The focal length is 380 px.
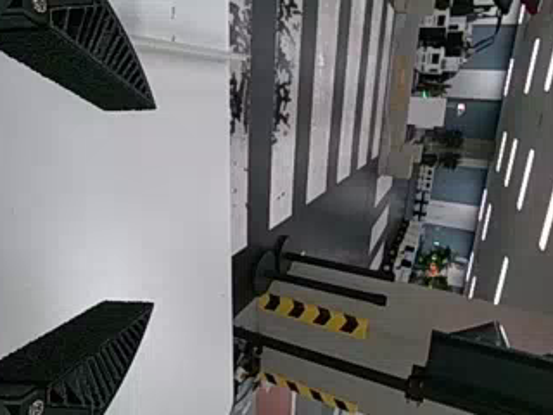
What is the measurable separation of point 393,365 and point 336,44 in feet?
8.977

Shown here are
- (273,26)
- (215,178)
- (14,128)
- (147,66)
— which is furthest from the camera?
(273,26)

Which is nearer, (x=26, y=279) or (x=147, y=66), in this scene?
(x=26, y=279)

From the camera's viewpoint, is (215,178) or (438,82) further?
(438,82)

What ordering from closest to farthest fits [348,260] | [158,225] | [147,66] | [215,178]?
[147,66], [158,225], [215,178], [348,260]

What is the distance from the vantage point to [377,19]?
4733 mm

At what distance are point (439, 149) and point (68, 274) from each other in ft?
49.739

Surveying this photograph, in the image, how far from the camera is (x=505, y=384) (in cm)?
147.1

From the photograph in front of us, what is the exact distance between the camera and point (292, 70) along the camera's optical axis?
8.717 ft

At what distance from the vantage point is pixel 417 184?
14.515 m

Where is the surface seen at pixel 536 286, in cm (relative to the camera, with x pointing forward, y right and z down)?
(552.1, 394.0, 119.3)

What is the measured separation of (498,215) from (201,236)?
10.927 metres

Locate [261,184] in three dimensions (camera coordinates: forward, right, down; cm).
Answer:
(250.2, -9.5, -15.6)

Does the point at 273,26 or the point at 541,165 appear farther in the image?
the point at 541,165

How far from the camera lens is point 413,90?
27.996 feet

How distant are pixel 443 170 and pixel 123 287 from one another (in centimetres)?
1518.5

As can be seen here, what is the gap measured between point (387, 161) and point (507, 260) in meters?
3.664

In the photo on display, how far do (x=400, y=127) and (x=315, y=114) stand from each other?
4.353 meters

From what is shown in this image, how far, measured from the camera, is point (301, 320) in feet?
8.417

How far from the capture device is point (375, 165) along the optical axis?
629.5 cm

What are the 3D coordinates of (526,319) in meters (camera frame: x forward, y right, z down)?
(2.626, 1.797, 0.803)

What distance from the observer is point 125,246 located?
0.489 meters

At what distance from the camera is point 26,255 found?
37.5 centimetres
